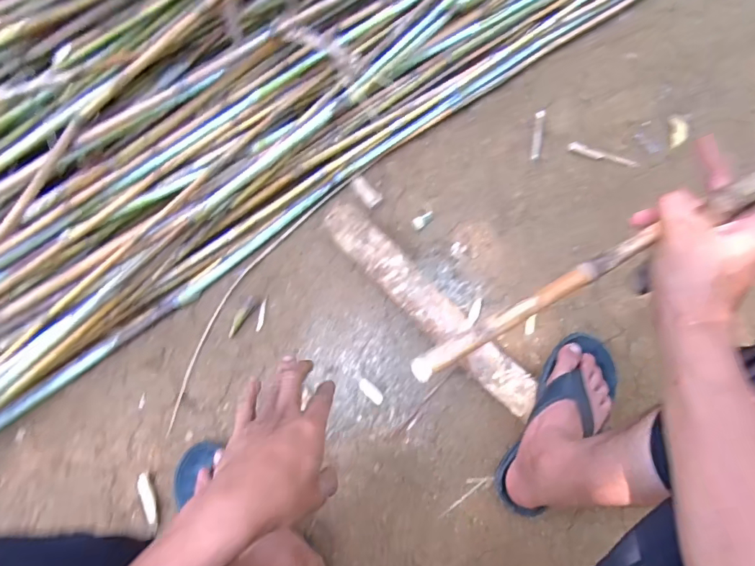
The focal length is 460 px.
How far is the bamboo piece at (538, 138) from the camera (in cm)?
89.7
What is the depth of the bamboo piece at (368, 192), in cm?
85.3
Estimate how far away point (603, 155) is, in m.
0.884
